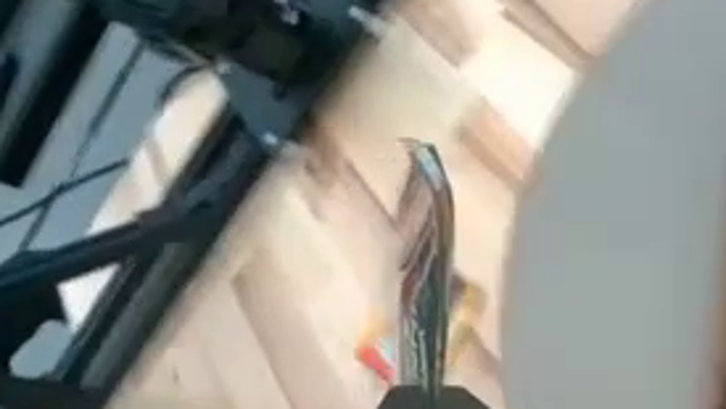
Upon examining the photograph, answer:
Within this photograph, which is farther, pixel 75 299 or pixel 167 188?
pixel 75 299

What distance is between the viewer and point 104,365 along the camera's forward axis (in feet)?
2.357

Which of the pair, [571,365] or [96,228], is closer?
[571,365]

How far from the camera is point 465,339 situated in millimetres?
470

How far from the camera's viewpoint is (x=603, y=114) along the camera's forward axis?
0.449m

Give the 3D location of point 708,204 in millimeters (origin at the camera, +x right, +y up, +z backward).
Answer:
(158, -1, -394)

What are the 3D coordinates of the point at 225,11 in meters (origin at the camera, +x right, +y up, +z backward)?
(-0.090, 0.124, -0.570)

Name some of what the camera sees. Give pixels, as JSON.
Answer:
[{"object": "tea sachet", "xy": [423, 275]}]

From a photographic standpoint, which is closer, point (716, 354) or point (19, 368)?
point (716, 354)

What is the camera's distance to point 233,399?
60.1cm

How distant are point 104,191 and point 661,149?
22.74 inches

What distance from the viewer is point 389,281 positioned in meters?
0.525

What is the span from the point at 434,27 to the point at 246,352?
0.258 meters

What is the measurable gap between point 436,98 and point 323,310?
0.504ft

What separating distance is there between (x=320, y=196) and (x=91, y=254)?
18.0 centimetres

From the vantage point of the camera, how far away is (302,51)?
2.012ft

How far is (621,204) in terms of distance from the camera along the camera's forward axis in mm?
425

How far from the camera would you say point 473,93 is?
52.0 centimetres
